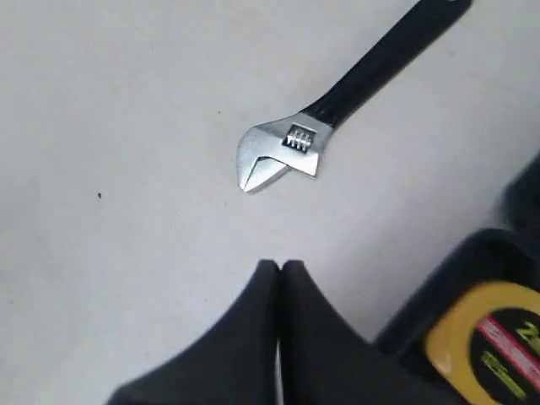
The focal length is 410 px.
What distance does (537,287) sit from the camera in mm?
186

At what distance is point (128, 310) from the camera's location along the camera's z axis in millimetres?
259

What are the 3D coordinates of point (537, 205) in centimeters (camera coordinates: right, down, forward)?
(13.9, 1.0, 21.8)

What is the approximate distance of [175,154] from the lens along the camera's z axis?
0.926ft

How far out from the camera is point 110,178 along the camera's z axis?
28.5cm

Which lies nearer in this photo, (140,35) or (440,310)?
(440,310)

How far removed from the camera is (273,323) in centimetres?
9.1

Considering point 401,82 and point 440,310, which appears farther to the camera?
point 401,82

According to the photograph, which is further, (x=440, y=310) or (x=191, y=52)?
(x=191, y=52)

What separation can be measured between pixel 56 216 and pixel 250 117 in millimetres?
147

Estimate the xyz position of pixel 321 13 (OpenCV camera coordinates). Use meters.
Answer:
(0.037, -0.121, 0.292)

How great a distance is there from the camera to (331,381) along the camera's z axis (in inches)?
2.36

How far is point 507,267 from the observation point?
19.8 centimetres

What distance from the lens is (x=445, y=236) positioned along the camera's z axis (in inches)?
9.52

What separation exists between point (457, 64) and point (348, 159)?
0.305 feet

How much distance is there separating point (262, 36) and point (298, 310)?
0.809 ft

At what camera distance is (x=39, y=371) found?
0.259 m

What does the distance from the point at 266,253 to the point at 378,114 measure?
0.114 meters

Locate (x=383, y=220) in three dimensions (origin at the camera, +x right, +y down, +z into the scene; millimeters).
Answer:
(68, 20, 249)

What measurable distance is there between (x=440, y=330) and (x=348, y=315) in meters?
0.067

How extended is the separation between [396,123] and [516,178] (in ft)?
0.246
